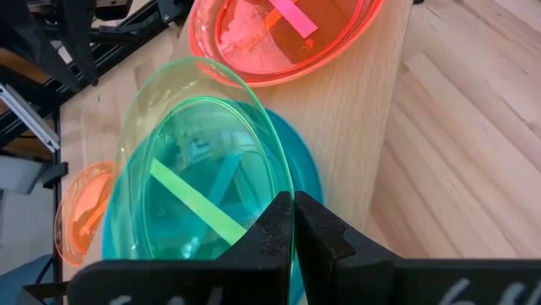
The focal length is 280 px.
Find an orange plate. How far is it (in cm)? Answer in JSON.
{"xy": [83, 204], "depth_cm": 44.7}
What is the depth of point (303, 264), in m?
0.087
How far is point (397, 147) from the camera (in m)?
0.293
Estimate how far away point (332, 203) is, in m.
0.157
